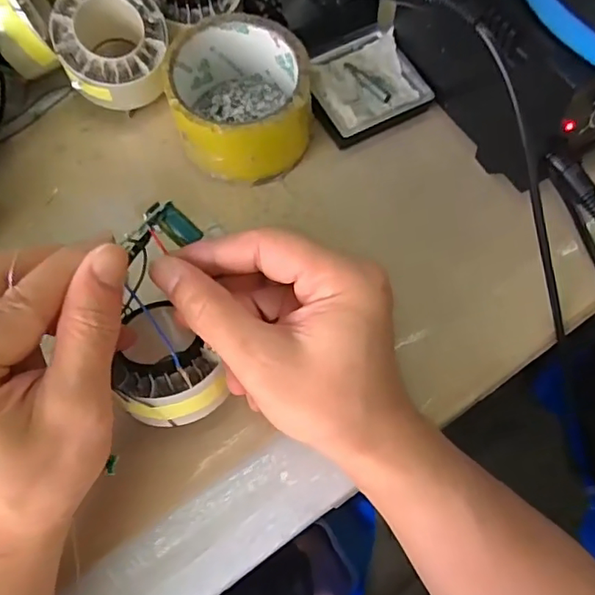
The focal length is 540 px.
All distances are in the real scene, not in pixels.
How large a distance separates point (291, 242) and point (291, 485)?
136mm

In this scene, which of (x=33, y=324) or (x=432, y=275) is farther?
(x=432, y=275)

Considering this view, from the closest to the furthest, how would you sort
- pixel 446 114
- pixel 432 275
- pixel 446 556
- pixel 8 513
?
pixel 8 513
pixel 446 556
pixel 432 275
pixel 446 114

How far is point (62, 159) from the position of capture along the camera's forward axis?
37.9 cm

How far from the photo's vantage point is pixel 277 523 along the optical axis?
0.28m

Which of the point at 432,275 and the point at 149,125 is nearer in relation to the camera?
the point at 432,275

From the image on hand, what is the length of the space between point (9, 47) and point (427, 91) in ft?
0.84

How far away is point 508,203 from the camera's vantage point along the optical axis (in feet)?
1.08

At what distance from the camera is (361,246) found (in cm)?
34.7

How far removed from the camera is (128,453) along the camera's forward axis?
296 millimetres

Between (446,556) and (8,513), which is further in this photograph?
(446,556)

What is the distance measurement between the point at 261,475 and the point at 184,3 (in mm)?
301

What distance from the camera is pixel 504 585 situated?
0.24 m

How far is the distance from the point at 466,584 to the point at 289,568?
0.53 metres

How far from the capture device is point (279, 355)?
8.81 inches

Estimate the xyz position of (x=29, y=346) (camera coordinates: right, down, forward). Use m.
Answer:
(-0.101, 0.020, 0.209)

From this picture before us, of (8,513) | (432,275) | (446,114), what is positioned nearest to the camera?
(8,513)

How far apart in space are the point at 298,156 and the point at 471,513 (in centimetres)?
24.3

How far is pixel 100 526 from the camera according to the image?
0.911 ft

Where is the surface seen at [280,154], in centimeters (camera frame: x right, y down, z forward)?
(-0.9, -8.5, 35.6)

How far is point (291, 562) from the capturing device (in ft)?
2.36

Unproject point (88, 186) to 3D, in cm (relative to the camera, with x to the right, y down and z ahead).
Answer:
(-13.2, -6.7, 37.0)

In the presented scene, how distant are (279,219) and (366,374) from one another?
0.521 ft
